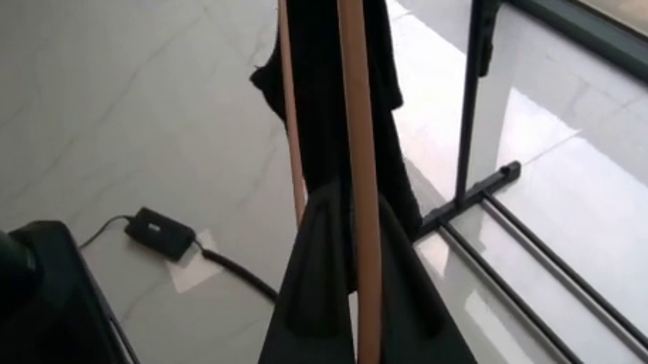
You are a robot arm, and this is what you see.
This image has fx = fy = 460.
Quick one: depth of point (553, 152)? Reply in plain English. Around 1.26 meters.
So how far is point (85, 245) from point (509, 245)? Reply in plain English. ~1.19 meters
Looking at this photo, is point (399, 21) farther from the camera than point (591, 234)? Yes.
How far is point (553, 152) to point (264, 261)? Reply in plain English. roughly 0.83 meters
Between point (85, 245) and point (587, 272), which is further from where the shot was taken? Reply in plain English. Point (85, 245) is further.
